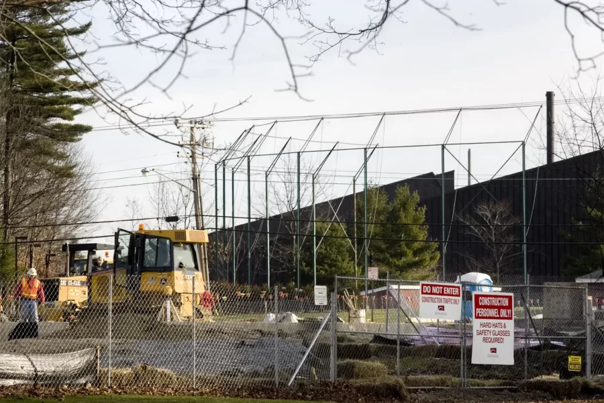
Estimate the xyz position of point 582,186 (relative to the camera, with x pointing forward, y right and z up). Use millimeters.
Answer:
(48375, 17282, 931)

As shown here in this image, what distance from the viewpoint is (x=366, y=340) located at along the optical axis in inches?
824

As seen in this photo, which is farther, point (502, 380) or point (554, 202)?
point (554, 202)

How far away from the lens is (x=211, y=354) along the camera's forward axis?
15.6 metres

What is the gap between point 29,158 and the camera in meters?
35.3

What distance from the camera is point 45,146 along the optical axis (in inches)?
1421

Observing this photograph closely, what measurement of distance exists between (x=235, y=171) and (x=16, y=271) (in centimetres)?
1429

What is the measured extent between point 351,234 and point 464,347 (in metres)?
35.1

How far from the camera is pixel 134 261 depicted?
24.4 m

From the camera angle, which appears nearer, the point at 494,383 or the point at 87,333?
the point at 494,383

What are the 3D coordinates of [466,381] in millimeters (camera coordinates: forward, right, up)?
(13898, 2908, -3193)

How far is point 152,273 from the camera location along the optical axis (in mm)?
24609

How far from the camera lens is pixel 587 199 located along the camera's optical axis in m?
35.3

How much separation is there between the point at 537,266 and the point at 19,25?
5060 cm

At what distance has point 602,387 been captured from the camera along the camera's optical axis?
44.5 feet

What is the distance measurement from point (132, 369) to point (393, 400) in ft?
14.0

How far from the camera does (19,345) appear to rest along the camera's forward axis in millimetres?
15406

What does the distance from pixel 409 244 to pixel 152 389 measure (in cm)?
3827

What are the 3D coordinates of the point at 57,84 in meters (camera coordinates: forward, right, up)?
(6.08, -1.90, 0.91)

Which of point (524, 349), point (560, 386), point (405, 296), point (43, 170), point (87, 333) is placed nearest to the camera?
point (560, 386)

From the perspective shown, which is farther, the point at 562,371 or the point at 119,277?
the point at 119,277

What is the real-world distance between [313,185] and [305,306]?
14048mm

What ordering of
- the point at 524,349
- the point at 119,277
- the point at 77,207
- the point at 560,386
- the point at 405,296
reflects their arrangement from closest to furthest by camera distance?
1. the point at 560,386
2. the point at 524,349
3. the point at 119,277
4. the point at 405,296
5. the point at 77,207
